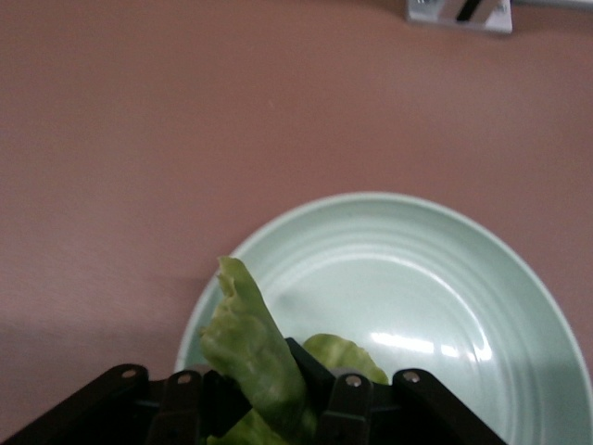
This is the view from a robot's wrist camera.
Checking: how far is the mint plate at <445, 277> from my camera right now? 19.3 centimeters.
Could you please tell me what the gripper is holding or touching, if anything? A green, leafy item
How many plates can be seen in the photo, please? There is one plate in the photo.
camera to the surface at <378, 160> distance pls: 21.8 centimeters.
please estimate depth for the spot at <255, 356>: 10.6 centimeters.
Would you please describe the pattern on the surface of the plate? Concentric circular ridges
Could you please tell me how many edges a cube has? A cube has twelve edges.
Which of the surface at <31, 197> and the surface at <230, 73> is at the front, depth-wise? The surface at <31, 197>.
